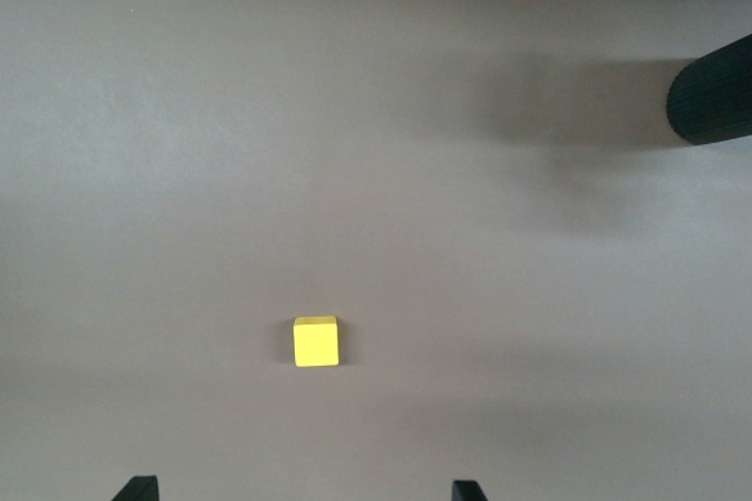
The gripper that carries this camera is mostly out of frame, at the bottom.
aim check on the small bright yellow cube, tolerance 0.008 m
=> No.
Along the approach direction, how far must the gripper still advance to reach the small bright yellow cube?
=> Approx. 0.396 m.
